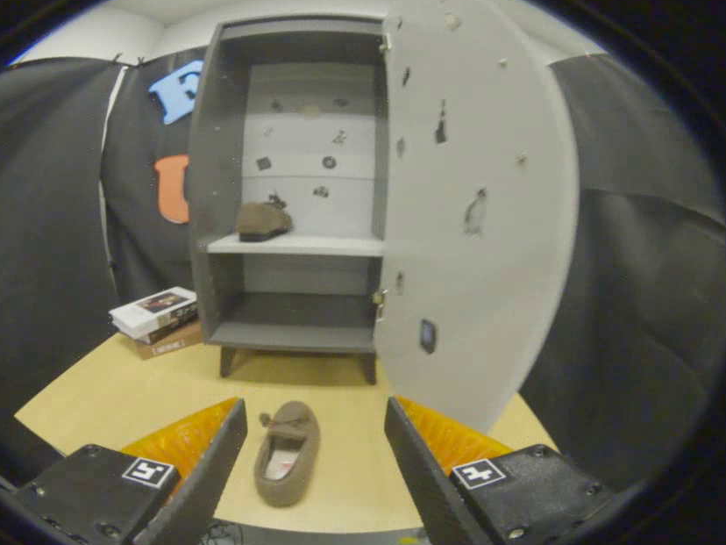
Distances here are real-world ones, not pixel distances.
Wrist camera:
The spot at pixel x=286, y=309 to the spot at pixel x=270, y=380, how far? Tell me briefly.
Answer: ~8.2 in
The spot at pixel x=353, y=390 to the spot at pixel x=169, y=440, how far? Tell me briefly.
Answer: ~21.7 in
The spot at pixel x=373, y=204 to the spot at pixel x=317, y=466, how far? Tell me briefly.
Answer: ~26.6 in
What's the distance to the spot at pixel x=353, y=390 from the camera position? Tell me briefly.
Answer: 22.6 in.
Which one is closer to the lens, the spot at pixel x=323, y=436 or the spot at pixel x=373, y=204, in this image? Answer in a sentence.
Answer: It's the spot at pixel x=323, y=436.
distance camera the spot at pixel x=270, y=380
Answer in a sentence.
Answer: It's 22.5 in away.
